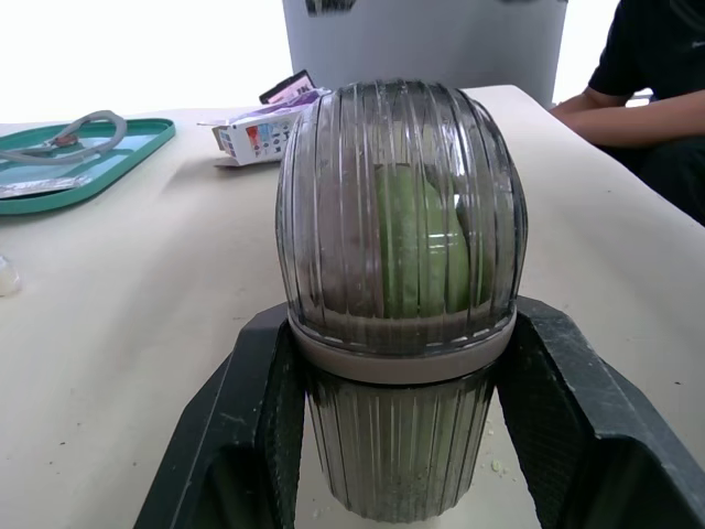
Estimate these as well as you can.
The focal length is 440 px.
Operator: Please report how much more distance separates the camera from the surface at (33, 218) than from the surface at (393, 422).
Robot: about 246 millimeters
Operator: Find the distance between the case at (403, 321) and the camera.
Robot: about 65 millimeters
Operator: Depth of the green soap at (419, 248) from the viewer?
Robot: about 63 millimeters
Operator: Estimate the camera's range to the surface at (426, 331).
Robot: about 66 millimeters
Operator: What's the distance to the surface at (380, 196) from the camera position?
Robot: about 64 millimeters
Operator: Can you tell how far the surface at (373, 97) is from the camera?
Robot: about 71 millimeters
